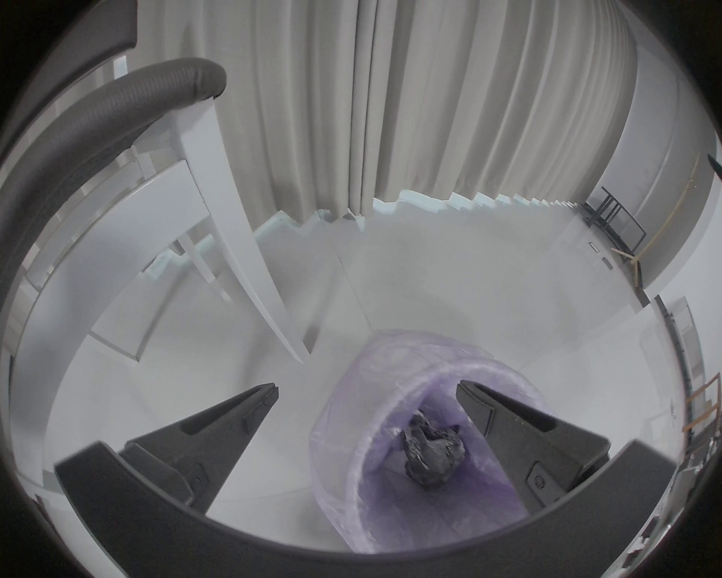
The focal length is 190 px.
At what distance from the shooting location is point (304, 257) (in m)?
0.554

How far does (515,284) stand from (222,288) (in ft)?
3.019

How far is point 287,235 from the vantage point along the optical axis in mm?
606

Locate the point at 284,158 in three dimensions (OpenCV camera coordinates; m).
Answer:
(-0.216, -0.368, 0.455)

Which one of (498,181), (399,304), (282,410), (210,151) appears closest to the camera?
(210,151)

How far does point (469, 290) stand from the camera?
1.733ft

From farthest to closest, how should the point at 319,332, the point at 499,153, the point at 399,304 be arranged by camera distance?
the point at 499,153 → the point at 399,304 → the point at 319,332

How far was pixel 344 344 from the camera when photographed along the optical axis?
0.415 metres

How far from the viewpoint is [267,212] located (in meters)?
0.612

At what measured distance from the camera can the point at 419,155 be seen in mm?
641

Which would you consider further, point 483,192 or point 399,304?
point 483,192

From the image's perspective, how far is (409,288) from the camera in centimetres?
51.7

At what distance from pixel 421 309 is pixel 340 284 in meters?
0.218

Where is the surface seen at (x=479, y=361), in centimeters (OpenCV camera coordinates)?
(12.0, 7.1, 17.1)

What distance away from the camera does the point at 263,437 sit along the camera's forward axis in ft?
0.946

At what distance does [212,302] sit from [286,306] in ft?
0.711

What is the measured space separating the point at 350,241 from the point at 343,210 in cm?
11.8

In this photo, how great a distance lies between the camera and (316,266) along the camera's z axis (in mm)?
538

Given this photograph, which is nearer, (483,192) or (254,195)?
(254,195)

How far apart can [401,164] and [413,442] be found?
2.441ft

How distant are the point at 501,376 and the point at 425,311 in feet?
1.035

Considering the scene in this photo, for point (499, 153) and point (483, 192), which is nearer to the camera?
point (499, 153)

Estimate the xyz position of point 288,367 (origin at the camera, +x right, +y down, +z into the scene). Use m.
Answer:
(-0.152, 0.159, 0.375)
